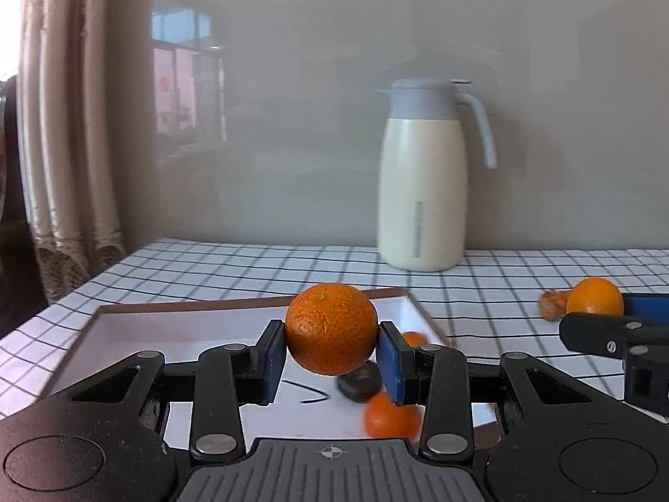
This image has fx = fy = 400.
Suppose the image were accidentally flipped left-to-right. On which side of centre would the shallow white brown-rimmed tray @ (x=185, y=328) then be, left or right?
Right.
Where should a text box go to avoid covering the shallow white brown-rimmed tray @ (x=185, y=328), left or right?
Right.
